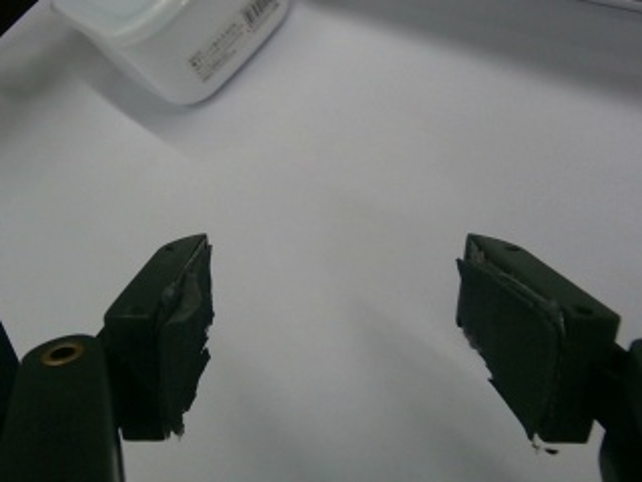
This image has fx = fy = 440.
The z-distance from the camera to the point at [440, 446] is 14.8 cm.
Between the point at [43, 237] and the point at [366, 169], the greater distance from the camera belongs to the point at [43, 237].
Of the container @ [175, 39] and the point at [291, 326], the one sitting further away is the container @ [175, 39].
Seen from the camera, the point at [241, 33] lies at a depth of 25.7 cm.
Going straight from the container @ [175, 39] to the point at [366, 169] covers 13.1 cm.
